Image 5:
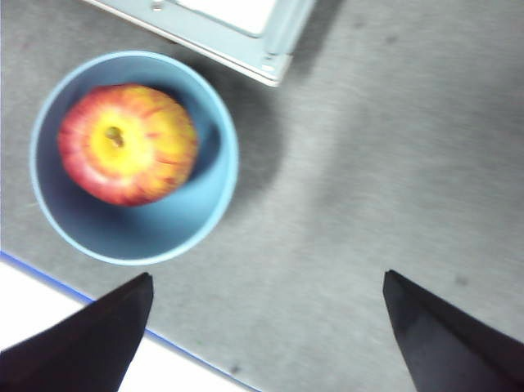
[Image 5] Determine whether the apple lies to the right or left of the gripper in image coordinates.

left

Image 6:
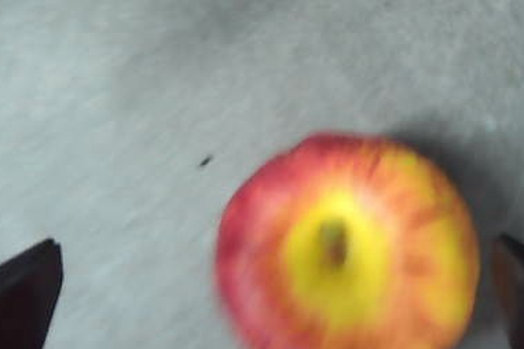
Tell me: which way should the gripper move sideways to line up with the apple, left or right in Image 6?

right

